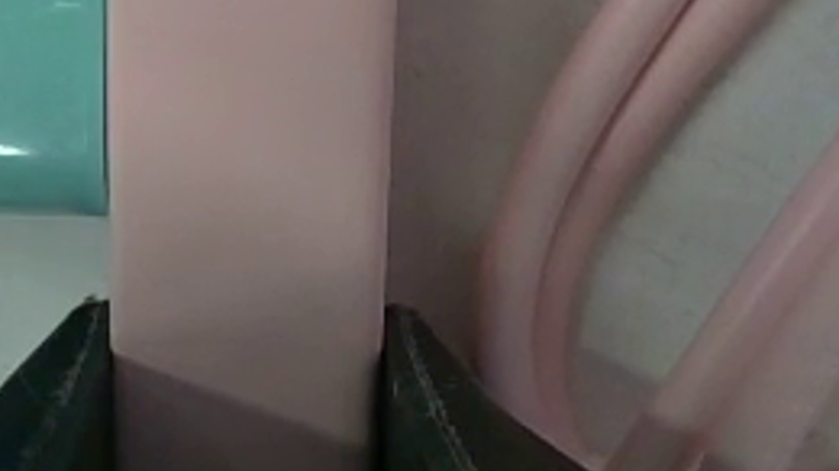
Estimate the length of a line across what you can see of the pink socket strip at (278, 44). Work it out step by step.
Real size: about 2.6 cm
Endpoints: (112, 42), (393, 47)
Size in the image = sqrt((393 - 112)^2 + (47 - 42)^2) = 281 px
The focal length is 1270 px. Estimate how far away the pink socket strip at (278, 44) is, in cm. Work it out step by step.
Depth = focal length * real size / size in the image = 1270 * 2.6 / 281 = 11.8 cm
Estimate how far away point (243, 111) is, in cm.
12.0
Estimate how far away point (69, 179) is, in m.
0.13
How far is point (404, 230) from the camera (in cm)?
16.2
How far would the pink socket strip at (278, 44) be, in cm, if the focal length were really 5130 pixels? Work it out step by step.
Depth = focal length * real size / size in the image = 5130 * 2.6 / 281 = 47.5 cm
